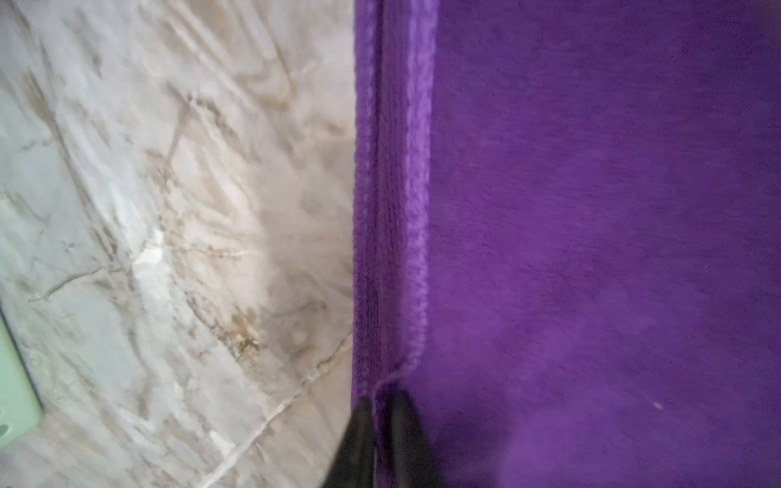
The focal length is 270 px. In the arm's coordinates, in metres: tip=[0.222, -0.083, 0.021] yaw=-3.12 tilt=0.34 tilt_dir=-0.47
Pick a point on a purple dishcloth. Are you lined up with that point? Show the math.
Purple dishcloth: at (573, 327)
Spot straight below the gripper: (387, 405)
Gap right in the image ~ 0.054 m
Gap up in the image ~ 0.034 m
Image right, in the arm's axes = (cos(yaw), sin(yaw)) = (cos(-3.12), sin(-3.12)) = (-1.000, -0.022)
Image up, in the arm's axes = (-sin(yaw), cos(yaw)) = (0.022, -1.000)
Move = gap right * image right + gap up * image up = 0.054 * (-1.000, -0.022) + 0.034 * (0.022, -1.000) = (-0.053, -0.035) m
Target = tip + move = (0.222, -0.083) + (-0.053, -0.035) = (0.169, -0.118) m
Length of the move = sqrt((-0.053)**2 + (-0.035)**2) = 0.064 m
Lined up (within 0.02 m)? 0.064 >= 0.02, so no
